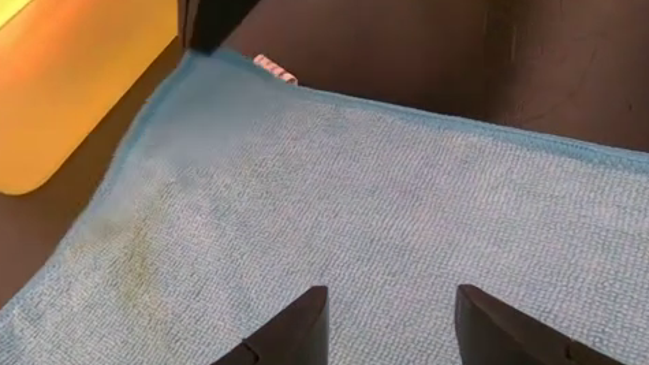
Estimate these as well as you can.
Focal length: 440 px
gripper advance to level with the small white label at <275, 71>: 174 mm
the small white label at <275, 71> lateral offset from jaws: left by 57 mm
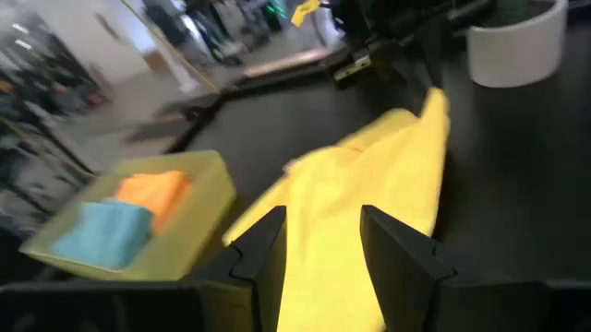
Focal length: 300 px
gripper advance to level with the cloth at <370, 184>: 199 mm
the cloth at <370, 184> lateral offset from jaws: right by 67 mm
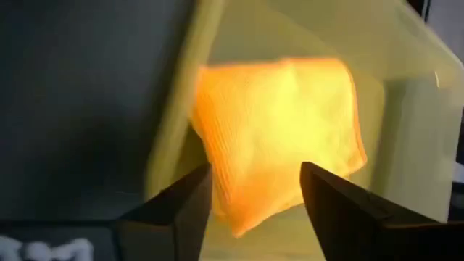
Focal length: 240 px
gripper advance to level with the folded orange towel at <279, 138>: 44 mm
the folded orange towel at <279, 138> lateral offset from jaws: right by 19 mm
